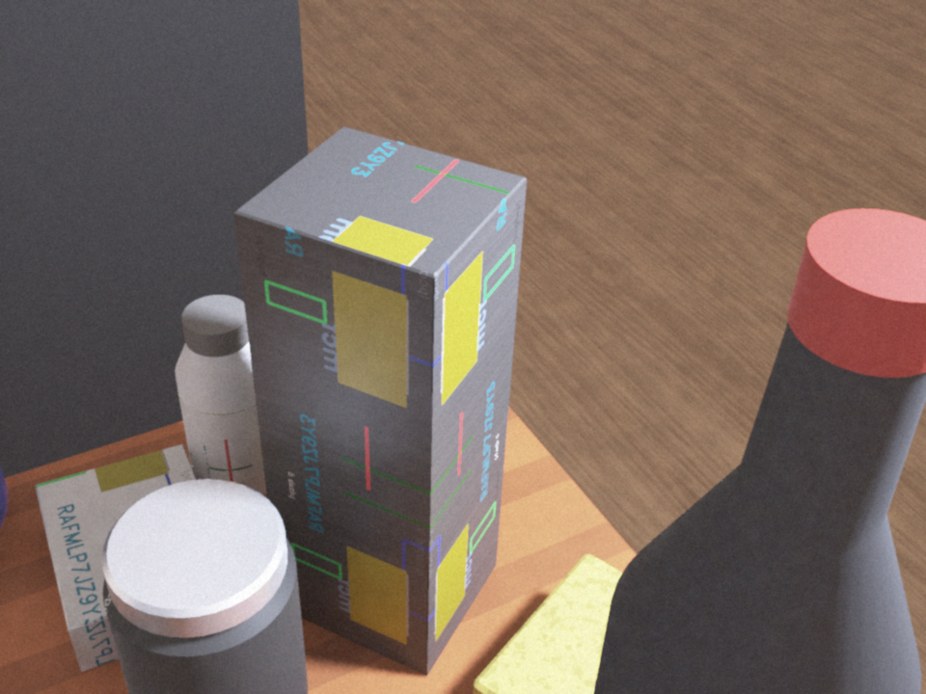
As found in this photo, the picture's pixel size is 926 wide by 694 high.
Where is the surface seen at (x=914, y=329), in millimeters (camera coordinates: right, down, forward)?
(79, -3, 192)

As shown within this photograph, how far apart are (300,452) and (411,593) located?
0.246 feet

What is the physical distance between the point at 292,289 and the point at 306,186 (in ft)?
0.120

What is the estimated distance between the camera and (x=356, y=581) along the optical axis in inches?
18.02

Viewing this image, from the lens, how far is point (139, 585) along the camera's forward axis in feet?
1.237

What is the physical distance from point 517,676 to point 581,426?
1.345m

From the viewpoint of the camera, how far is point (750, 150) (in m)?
2.497

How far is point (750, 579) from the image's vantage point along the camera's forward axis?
23.5 centimetres

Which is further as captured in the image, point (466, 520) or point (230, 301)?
point (230, 301)

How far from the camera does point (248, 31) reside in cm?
74.3

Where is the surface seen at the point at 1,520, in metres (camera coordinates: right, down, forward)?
(-0.211, 0.079, 0.502)

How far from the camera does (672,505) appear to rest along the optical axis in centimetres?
164.2

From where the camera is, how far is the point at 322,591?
0.474 metres

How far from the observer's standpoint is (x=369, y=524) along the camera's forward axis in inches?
16.94

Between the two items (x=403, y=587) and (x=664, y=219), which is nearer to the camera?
(x=403, y=587)

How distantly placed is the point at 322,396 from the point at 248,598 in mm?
75

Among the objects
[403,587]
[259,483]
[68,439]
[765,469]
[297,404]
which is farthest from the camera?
[68,439]
